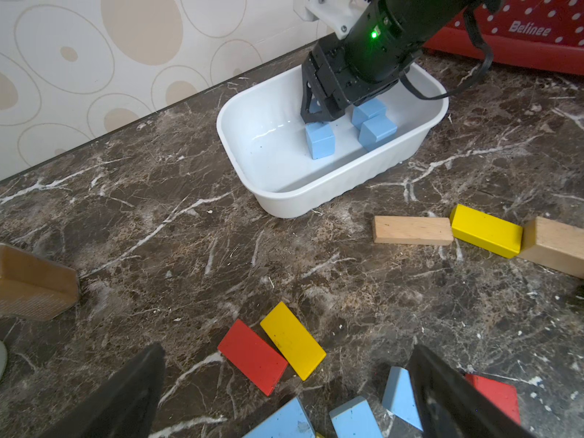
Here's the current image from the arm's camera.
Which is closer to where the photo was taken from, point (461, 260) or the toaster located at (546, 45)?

point (461, 260)

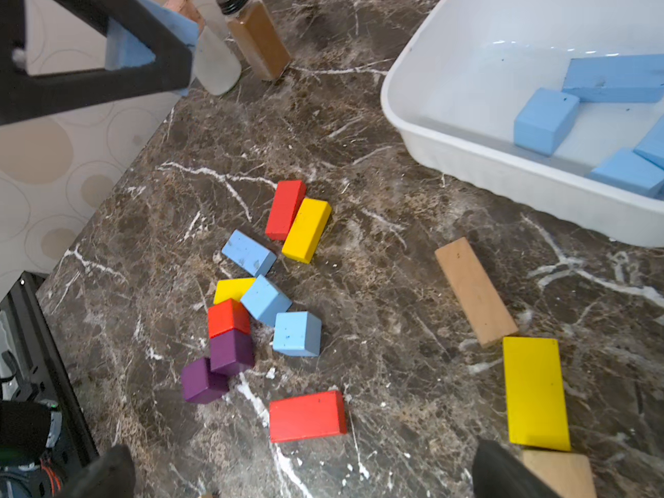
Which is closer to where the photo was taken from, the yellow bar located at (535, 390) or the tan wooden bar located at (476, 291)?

the yellow bar

